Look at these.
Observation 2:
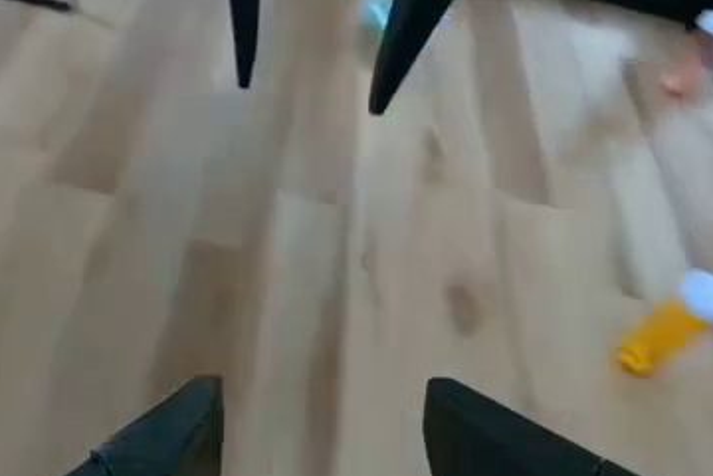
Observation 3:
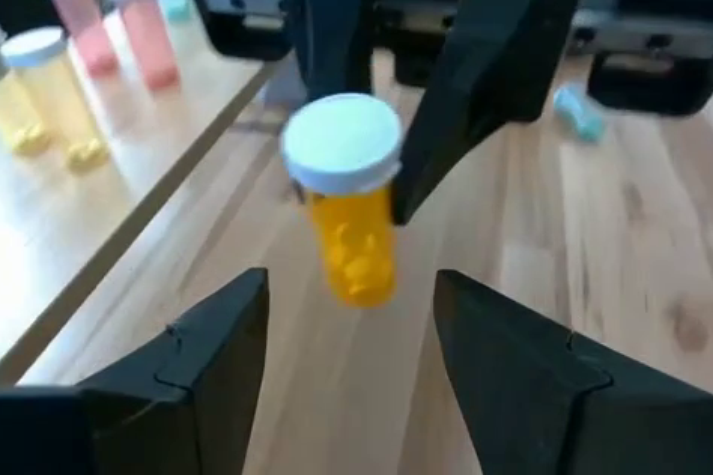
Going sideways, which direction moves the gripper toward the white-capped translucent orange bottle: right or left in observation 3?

left

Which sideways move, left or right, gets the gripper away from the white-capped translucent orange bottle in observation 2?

left

